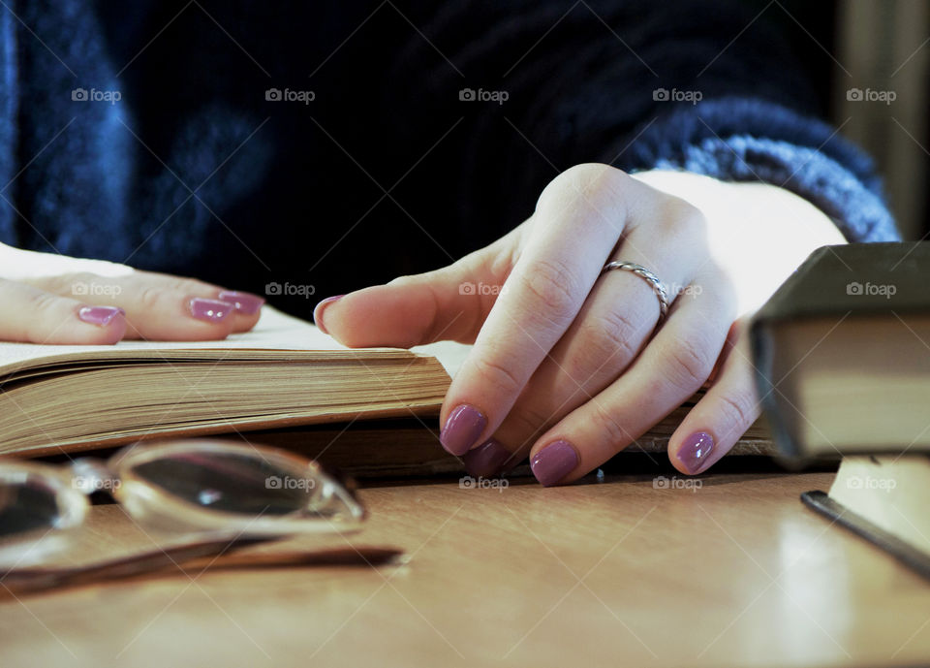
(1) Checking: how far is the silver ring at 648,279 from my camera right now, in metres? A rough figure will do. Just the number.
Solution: 0.29
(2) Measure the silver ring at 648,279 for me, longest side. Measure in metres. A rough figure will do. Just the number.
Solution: 0.02
